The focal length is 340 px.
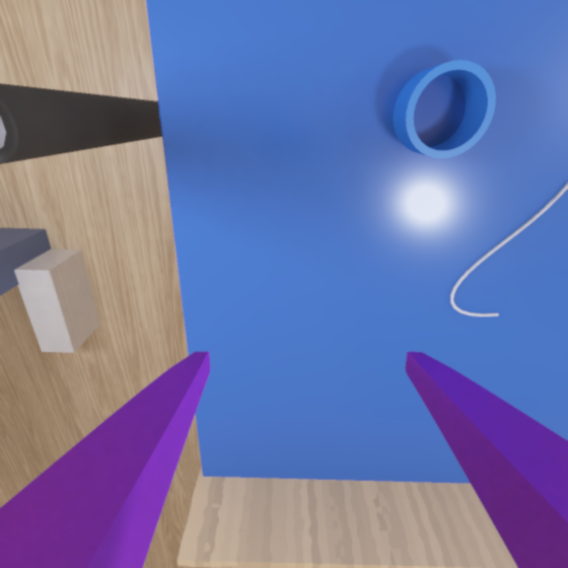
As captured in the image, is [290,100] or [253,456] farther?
[253,456]

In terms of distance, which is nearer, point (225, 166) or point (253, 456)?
point (225, 166)

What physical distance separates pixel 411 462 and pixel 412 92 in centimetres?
65.5

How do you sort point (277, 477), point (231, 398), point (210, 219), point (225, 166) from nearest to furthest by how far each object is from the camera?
point (225, 166), point (210, 219), point (231, 398), point (277, 477)

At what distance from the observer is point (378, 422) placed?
0.626m

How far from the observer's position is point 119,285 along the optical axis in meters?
1.376

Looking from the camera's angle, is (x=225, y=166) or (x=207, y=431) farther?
(x=207, y=431)

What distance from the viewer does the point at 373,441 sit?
0.649 metres

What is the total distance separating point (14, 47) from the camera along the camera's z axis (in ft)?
3.336

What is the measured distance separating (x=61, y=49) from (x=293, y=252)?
109.8 centimetres

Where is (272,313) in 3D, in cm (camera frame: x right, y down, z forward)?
(-1.8, 4.6, 52.2)

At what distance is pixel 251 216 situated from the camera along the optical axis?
0.454 m

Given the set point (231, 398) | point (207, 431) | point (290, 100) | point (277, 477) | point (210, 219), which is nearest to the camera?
point (290, 100)

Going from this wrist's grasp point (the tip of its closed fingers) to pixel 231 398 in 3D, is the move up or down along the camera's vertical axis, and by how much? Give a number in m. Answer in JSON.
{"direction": "down", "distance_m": 0.173}

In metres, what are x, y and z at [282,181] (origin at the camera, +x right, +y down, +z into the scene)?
(-0.002, -0.132, 0.433)

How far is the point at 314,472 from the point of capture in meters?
0.691

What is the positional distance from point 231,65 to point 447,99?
0.822 ft

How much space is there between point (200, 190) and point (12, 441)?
7.017 feet

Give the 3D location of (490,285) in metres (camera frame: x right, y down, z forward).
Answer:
(0.305, 0.002, 0.497)

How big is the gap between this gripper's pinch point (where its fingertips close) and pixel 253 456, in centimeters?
62.6

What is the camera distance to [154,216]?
124.7cm

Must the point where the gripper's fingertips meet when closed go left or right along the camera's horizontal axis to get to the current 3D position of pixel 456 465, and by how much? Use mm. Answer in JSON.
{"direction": "right", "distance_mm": 338}

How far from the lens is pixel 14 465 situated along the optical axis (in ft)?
6.183

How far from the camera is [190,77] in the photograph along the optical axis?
0.382 m

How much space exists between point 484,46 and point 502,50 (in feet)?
0.070

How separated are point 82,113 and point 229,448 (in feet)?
2.091

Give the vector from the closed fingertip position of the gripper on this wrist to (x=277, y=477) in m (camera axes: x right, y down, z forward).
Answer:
(-0.023, 0.370, 0.565)
